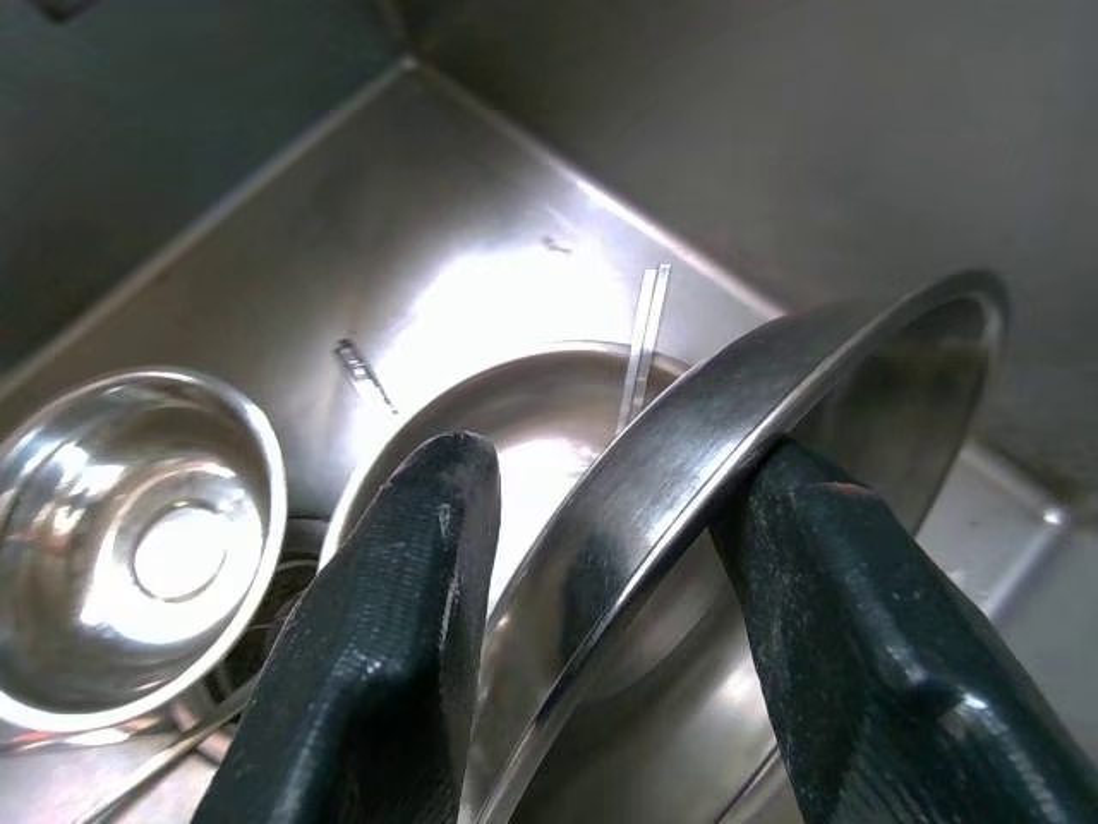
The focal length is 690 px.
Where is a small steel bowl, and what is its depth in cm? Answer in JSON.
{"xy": [143, 484], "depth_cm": 32.3}
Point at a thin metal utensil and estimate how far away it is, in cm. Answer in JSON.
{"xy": [654, 284], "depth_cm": 32.0}
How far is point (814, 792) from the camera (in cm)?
7.1
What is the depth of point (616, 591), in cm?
7.8
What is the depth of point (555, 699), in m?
0.080
